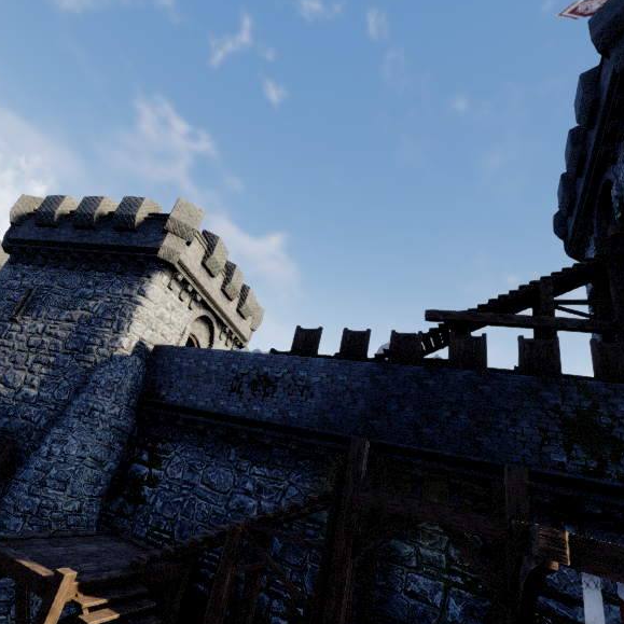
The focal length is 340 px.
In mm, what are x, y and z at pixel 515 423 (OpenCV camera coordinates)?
(5558, 3054, 9523)

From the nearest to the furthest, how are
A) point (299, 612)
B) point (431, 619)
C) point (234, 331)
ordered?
point (431, 619)
point (299, 612)
point (234, 331)

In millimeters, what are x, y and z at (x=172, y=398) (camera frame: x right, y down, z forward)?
(-5719, 3561, 13864)

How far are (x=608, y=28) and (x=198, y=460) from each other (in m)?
20.7

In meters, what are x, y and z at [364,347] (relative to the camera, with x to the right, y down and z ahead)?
(1.99, 1.38, 13.14)

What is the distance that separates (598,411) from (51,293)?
21.5 metres

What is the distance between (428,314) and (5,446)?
16631 millimetres

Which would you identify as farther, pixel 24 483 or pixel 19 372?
pixel 19 372

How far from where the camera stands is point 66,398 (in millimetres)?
13353

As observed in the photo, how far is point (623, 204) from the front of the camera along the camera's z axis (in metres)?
12.6

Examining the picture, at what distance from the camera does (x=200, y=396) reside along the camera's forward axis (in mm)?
13446

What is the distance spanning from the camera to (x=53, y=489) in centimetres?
1108

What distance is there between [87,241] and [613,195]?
22410 millimetres

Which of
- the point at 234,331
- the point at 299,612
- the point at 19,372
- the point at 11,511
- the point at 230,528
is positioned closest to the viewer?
the point at 230,528

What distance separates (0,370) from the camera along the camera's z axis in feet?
47.9

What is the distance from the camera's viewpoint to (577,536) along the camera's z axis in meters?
4.47

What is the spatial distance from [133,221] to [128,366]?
7.06m

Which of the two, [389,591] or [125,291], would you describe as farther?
[125,291]

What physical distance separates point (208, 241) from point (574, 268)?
16.2 meters

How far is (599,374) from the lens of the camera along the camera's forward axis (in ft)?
33.6

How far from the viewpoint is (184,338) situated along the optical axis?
17654mm

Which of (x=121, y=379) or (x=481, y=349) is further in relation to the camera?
(x=121, y=379)

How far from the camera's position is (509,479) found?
645 cm
